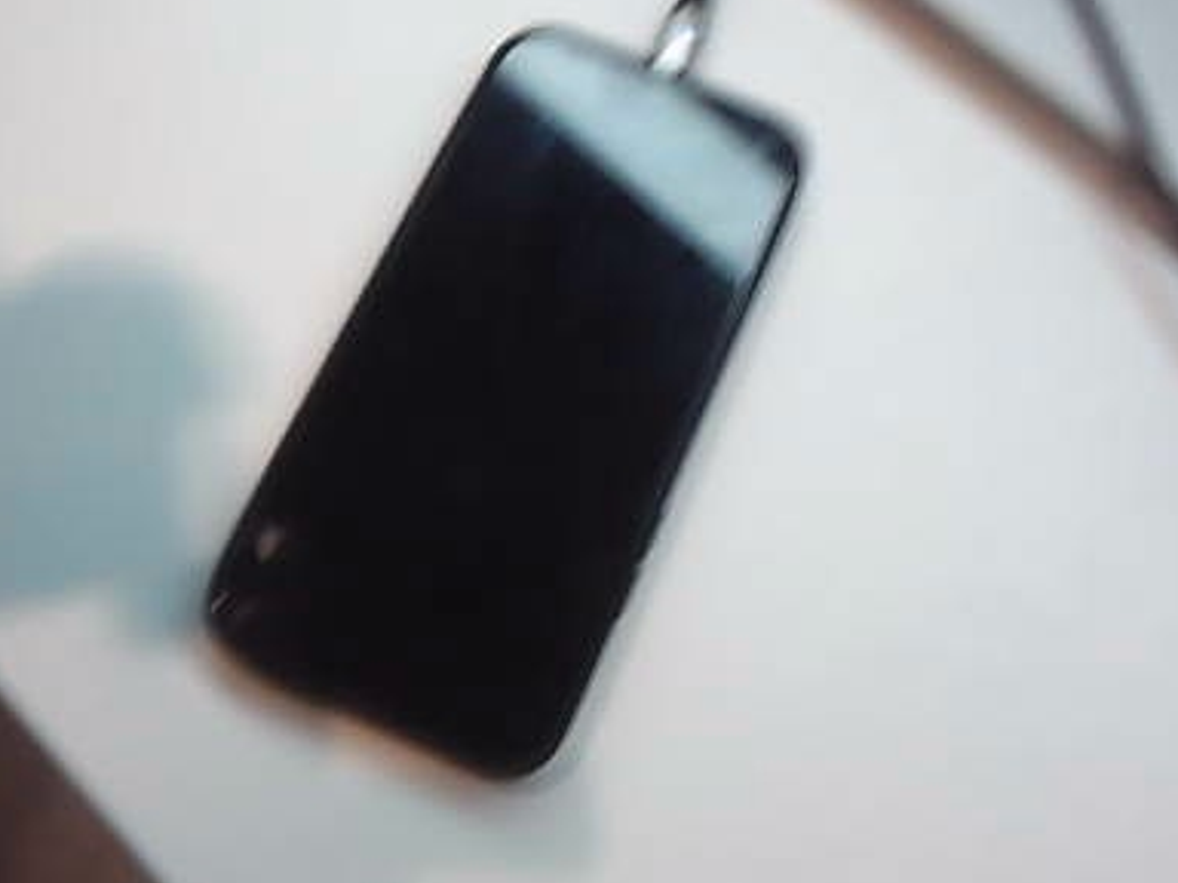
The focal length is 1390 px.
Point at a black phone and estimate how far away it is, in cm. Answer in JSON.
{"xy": [440, 538], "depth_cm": 29.4}
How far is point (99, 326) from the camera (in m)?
0.320
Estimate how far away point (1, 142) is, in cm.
33.4
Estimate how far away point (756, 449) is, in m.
0.313
